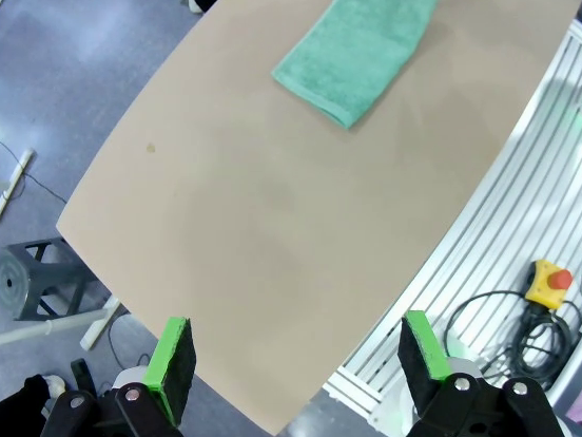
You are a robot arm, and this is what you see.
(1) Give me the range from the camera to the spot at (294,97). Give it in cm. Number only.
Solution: 63.0
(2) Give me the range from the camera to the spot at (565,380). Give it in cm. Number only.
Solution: 57.3
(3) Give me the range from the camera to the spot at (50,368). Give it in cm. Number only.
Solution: 166.7
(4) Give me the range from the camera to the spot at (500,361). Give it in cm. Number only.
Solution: 64.0
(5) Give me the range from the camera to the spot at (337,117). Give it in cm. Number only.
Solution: 61.2
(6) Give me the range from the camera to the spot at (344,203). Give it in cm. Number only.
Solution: 60.2
